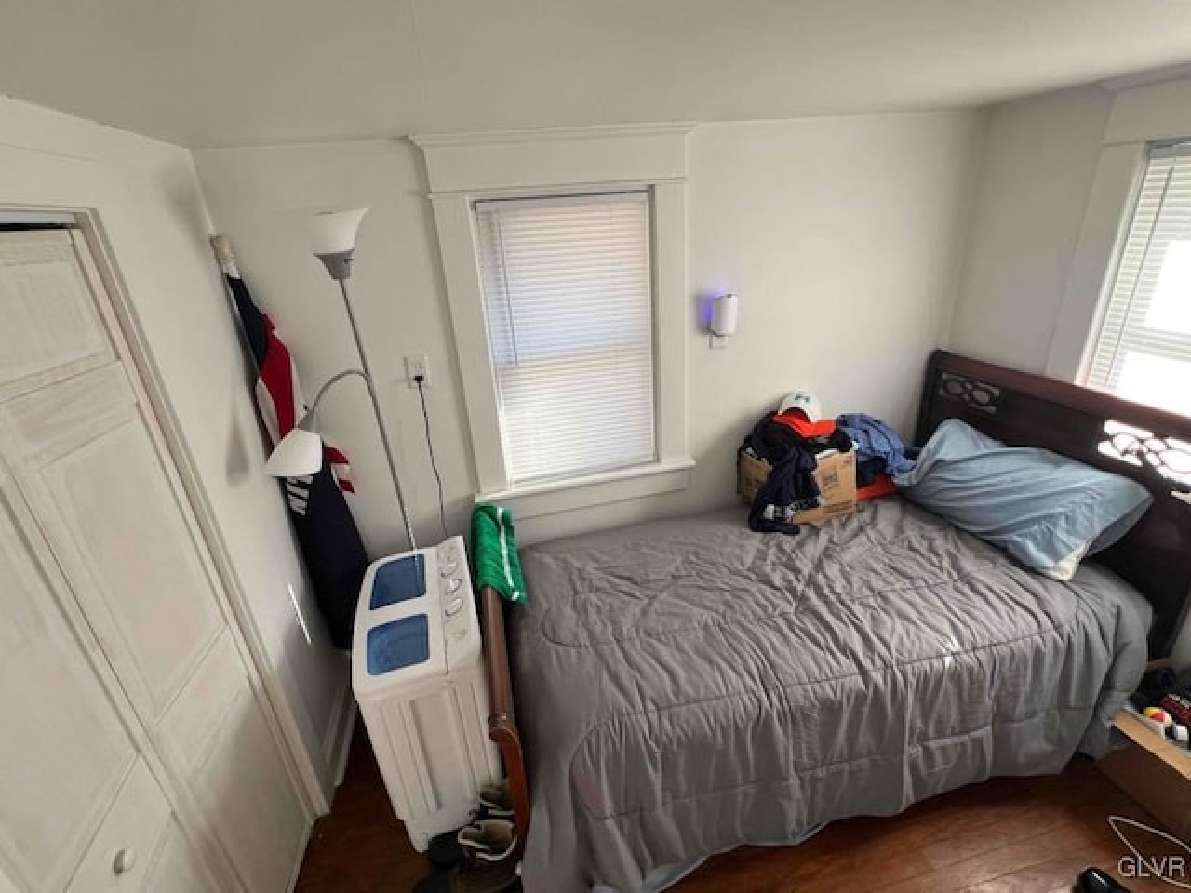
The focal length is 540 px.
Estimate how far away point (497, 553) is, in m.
1.963
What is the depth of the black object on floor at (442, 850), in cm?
159.6
